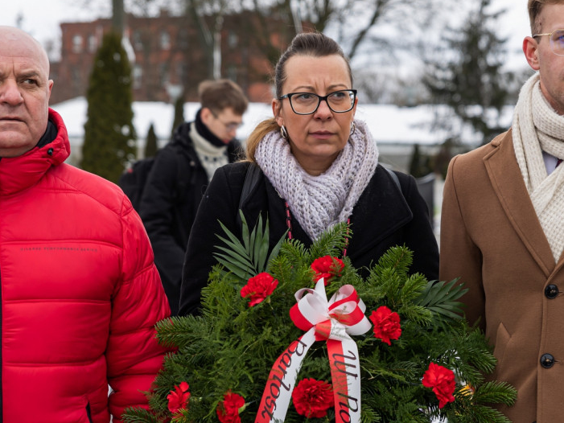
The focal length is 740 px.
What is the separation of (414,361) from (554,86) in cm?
93

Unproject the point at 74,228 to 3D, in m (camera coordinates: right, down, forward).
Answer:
(-0.60, 0.05, 2.17)

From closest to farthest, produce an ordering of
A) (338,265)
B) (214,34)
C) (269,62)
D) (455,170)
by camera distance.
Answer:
(338,265)
(455,170)
(269,62)
(214,34)

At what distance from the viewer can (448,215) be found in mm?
2361

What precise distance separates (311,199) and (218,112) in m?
2.83

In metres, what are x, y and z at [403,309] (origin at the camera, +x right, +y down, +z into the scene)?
(0.32, 0.26, 1.93)

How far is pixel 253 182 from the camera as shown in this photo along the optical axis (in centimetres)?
245

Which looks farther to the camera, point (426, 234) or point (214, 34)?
point (214, 34)

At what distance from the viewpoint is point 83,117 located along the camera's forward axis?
88.8 feet

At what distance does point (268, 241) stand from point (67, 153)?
2.09ft

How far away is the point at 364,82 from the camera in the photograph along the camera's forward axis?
28.6m

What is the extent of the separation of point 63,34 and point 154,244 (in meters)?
30.9

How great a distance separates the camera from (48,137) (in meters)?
2.20

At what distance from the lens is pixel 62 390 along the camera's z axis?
2.10 meters

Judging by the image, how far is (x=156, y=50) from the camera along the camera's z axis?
33.8 m

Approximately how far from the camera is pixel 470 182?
234 cm

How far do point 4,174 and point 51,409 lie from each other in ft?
2.18

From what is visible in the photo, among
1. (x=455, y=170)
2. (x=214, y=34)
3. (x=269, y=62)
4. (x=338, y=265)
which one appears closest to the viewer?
(x=338, y=265)

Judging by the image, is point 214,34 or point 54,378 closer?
point 54,378

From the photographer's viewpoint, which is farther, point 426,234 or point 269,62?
point 269,62

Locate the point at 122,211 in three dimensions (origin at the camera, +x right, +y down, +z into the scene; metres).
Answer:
(-0.48, 0.00, 2.27)

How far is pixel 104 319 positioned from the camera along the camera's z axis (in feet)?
7.20

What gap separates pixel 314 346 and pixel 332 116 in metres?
0.83
